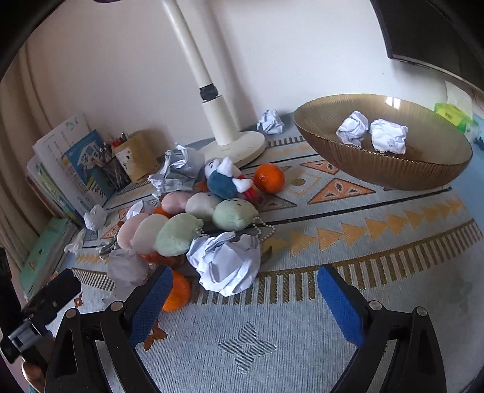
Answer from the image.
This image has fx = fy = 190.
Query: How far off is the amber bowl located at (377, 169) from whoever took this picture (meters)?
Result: 0.13 meters
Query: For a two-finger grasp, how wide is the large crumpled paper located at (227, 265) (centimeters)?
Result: 5 centimeters
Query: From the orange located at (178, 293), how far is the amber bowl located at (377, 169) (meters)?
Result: 0.21 meters
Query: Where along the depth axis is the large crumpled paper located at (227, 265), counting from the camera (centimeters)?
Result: 13 centimeters
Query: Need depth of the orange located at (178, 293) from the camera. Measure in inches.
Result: 6 inches
